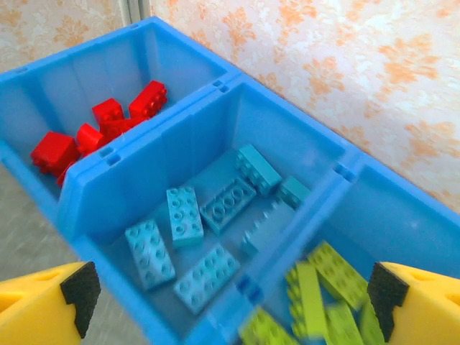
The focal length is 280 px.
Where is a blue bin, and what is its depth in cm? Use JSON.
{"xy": [287, 129], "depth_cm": 30.2}
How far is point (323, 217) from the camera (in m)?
0.224
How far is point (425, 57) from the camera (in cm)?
27.1
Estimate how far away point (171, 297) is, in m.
0.278
